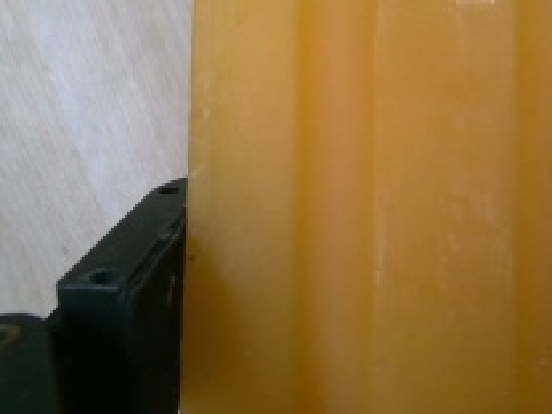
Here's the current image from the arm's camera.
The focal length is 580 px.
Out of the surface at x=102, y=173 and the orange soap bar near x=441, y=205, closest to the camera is the orange soap bar near x=441, y=205.
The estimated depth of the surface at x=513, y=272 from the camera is 2.7 inches.
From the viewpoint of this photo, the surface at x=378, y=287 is 2.8 inches away.
